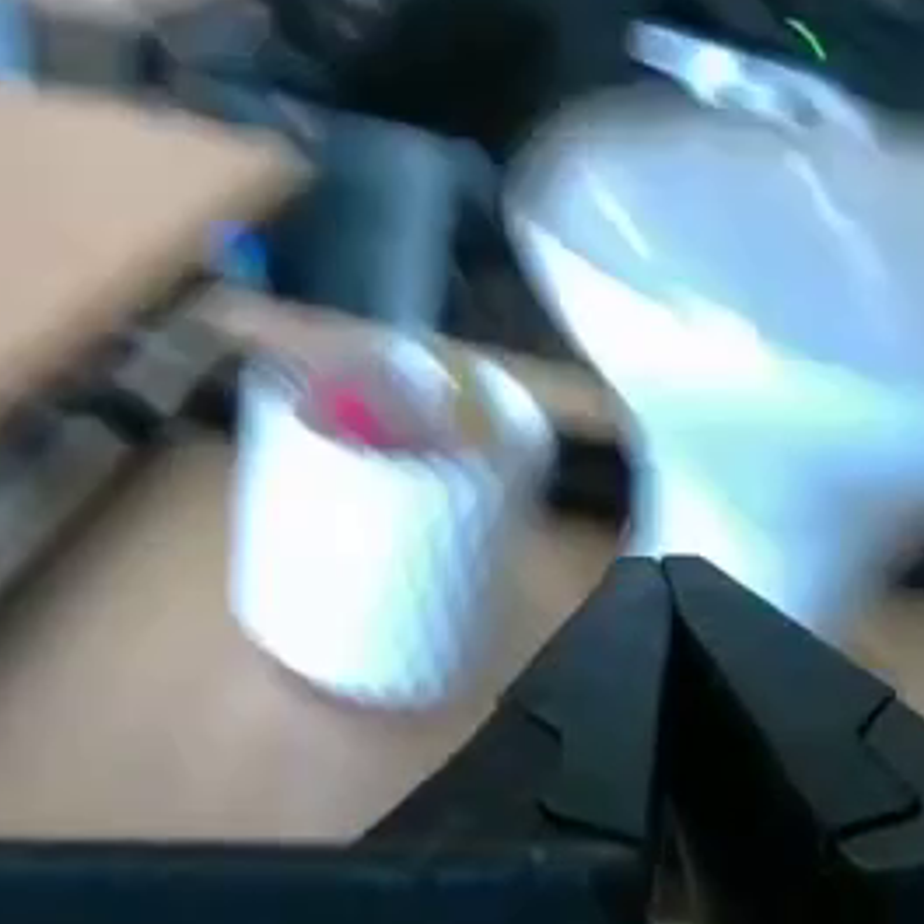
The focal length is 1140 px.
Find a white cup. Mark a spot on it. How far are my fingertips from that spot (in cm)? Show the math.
Where the fingertips would meet: pixel (672, 609), depth ≈ 11.0 cm
White cup: pixel (376, 530), depth ≈ 44.5 cm
Forward = object depth - fingertip depth = 44.5 - 11.0 = 33.5 cm
Right of the fingertips ≈ -8.5 cm
Down from the fingertips ≈ 2.8 cm
Total distance = √(forward² + right² + down²) = √(33.5² + (-8.5)² + 2.8²) = 34.7 cm
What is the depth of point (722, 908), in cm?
8.1
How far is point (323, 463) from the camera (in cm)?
43.9
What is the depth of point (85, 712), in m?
0.46
